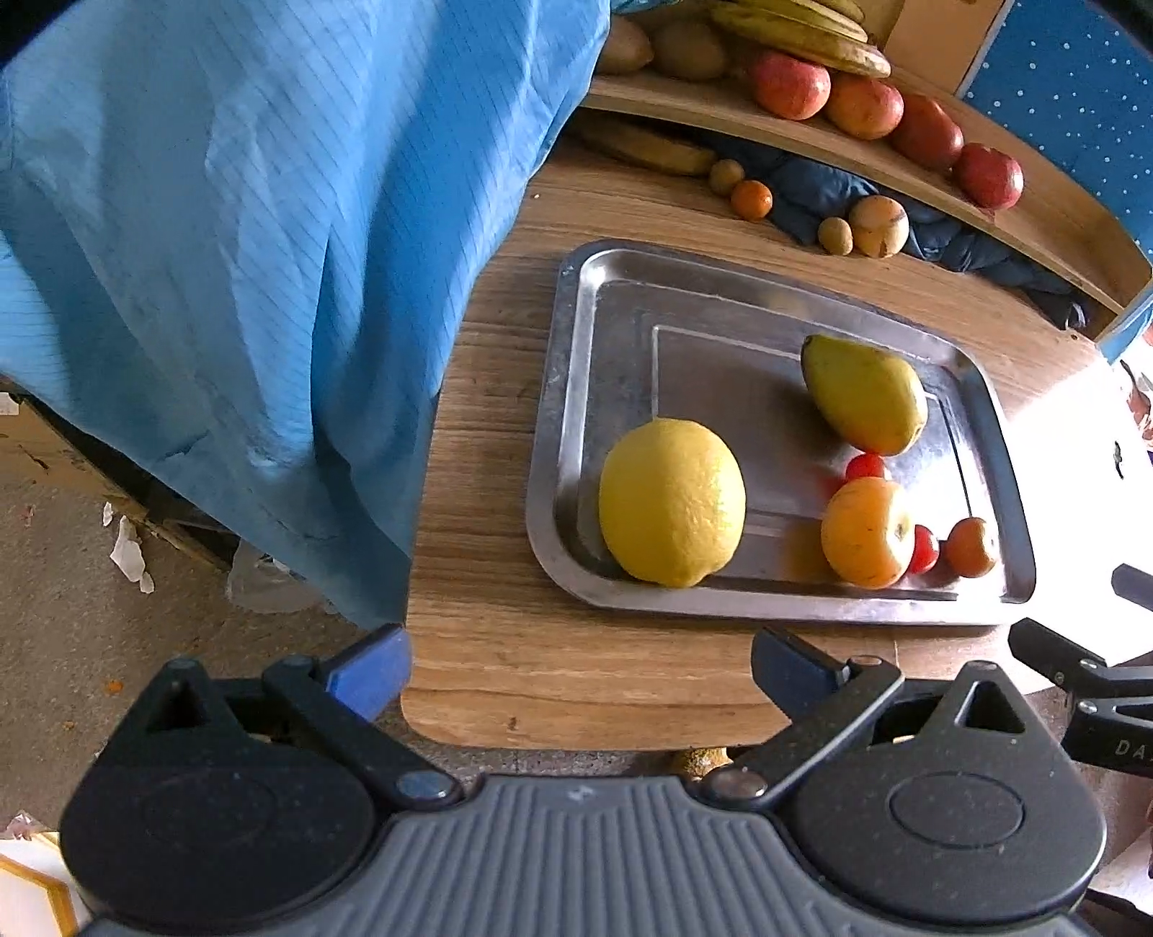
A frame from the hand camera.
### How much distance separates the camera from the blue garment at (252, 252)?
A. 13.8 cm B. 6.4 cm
A

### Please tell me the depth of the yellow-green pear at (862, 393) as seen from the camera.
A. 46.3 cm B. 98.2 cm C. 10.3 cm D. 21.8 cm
D

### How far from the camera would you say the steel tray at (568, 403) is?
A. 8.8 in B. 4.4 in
A

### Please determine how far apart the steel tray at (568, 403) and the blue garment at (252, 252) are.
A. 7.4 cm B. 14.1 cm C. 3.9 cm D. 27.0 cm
B

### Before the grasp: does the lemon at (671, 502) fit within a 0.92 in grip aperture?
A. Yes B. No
B

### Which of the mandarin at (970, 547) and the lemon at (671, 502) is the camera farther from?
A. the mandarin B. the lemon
A

